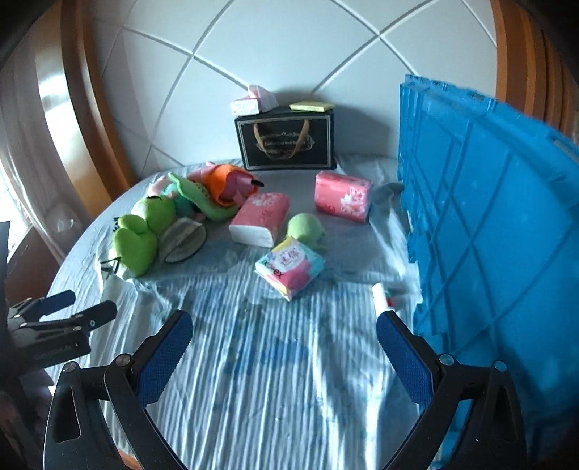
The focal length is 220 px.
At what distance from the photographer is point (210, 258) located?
0.426 meters

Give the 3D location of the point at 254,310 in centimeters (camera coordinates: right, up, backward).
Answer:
(-4.8, -10.0, -33.8)

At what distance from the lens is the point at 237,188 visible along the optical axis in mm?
493

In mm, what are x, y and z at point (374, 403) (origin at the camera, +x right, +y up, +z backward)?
(112, -196, -212)

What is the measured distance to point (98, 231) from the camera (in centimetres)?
57.0

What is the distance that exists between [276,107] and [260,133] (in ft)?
0.375

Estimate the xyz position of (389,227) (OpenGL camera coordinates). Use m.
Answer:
(0.213, 0.039, -0.417)

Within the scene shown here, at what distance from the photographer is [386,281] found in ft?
1.123

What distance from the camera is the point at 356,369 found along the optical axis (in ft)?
0.828

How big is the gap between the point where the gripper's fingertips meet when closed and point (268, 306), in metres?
0.221

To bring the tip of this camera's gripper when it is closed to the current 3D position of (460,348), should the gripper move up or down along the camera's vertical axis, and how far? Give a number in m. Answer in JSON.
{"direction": "down", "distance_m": 0.031}

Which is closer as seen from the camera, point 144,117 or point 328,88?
point 328,88

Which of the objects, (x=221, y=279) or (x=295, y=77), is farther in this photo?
(x=295, y=77)

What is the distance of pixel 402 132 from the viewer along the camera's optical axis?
36.0 cm

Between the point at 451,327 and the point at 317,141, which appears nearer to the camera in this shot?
the point at 451,327

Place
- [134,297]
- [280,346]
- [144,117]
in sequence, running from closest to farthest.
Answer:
[280,346]
[134,297]
[144,117]

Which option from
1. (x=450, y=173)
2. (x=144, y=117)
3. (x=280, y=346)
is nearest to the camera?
(x=450, y=173)

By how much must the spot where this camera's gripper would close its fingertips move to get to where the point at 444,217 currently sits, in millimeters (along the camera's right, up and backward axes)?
(142, 62, -33)

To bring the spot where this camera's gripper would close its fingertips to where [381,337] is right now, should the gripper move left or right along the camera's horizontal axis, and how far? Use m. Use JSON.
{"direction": "right", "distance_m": 0.048}

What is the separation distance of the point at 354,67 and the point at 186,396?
0.866 meters

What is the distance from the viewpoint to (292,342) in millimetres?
295

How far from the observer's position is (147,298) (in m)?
0.367

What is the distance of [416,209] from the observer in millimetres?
264

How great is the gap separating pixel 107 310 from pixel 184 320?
121 mm

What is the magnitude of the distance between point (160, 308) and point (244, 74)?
2.283 feet

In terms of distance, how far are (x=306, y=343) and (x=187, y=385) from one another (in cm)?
18.6

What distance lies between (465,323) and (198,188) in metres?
0.529
